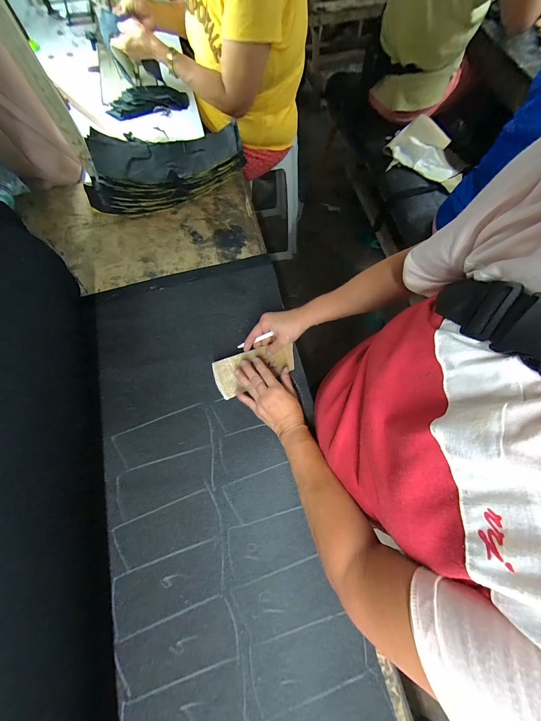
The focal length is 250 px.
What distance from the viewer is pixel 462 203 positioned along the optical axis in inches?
28.48

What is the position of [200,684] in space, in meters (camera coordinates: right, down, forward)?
(-0.099, 0.458, 0.346)

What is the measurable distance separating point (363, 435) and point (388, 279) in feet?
0.810

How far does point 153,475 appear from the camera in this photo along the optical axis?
0.429 meters

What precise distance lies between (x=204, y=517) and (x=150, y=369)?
0.948 ft

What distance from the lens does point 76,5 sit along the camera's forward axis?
998 millimetres

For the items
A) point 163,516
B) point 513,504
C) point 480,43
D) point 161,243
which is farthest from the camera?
point 480,43

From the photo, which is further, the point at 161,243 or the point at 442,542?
the point at 161,243

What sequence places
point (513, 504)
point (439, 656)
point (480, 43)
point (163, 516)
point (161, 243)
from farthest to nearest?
point (480, 43) > point (161, 243) > point (163, 516) > point (439, 656) > point (513, 504)

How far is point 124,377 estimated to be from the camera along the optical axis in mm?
484

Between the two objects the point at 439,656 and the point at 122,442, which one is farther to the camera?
the point at 122,442

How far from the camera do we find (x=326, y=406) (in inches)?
13.68

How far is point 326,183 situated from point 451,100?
603mm

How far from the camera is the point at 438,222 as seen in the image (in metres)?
0.836

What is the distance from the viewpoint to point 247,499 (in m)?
0.418

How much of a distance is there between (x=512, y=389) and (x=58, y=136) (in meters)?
0.923

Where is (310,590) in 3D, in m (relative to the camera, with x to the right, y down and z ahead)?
(0.062, 0.355, 0.380)

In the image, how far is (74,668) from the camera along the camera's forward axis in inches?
16.41

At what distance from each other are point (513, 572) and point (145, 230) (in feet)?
2.500

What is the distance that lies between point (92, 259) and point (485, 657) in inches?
31.06

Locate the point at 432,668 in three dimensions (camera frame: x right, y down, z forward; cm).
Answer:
(10.4, 19.7, 15.6)

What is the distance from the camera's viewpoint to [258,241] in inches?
23.11

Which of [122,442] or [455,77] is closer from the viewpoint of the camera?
[122,442]
